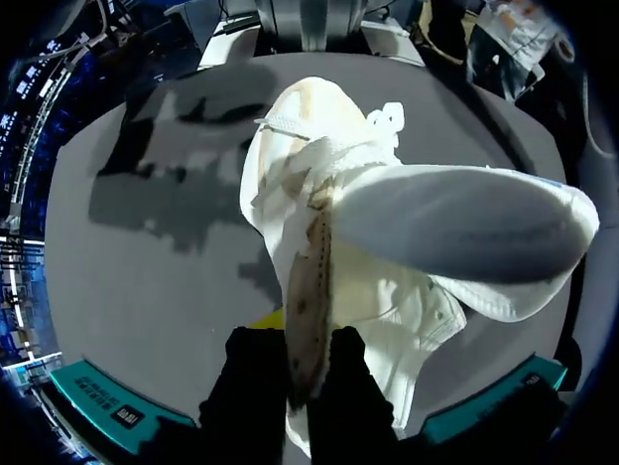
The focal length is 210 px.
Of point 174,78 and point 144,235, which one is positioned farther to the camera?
point 174,78

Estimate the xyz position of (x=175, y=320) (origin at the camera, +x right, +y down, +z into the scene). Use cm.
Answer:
(-17.8, 11.7, 22.0)

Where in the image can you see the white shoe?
[341,192]

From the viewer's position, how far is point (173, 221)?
0.758 feet

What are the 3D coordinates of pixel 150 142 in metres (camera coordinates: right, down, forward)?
(-0.254, -0.144, 0.241)

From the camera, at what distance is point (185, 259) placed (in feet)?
0.74

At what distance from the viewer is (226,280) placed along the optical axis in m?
0.23

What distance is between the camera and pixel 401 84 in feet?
0.80

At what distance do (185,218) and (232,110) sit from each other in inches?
6.28

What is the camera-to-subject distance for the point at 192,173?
23.6cm

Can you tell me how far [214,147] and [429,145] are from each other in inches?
11.35

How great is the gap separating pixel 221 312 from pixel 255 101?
27.8cm

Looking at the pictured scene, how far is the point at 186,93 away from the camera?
0.811 feet

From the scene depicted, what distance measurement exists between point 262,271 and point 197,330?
0.398 ft

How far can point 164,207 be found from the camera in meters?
0.23

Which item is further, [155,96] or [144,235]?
[155,96]

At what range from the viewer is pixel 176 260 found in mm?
227
